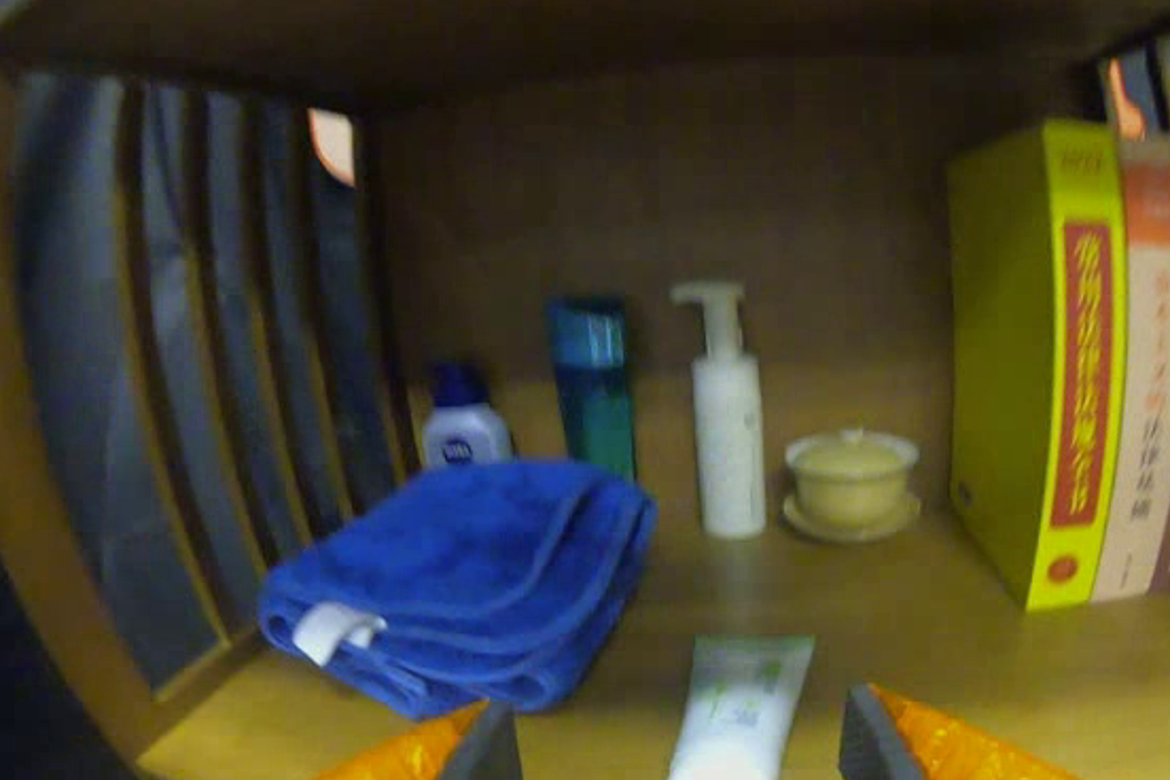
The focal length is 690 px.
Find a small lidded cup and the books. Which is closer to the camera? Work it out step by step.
Small lidded cup: pixel (853, 477), depth ≈ 41.6 cm
Books: pixel (1094, 361), depth ≈ 28.5 cm
Compare the depths: 28.5 < 41.6
Closer to the camera: books
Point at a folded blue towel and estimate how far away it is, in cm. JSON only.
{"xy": [471, 583], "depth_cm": 28.8}
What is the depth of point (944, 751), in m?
0.113
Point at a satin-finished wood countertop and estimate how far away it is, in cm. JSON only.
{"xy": [1105, 689], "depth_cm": 25.0}
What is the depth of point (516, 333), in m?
0.496
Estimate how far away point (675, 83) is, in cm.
41.9
